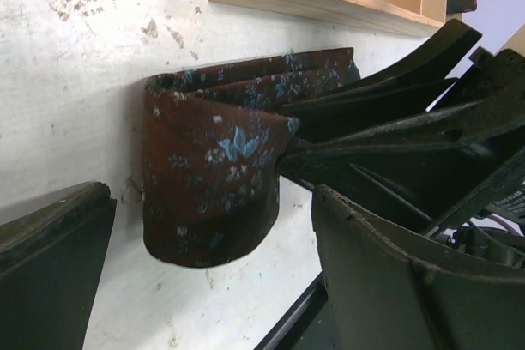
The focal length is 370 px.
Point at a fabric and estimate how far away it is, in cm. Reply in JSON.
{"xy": [217, 133], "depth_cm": 14.3}
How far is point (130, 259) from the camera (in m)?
0.17
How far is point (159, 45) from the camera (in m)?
0.17
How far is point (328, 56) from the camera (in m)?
0.28
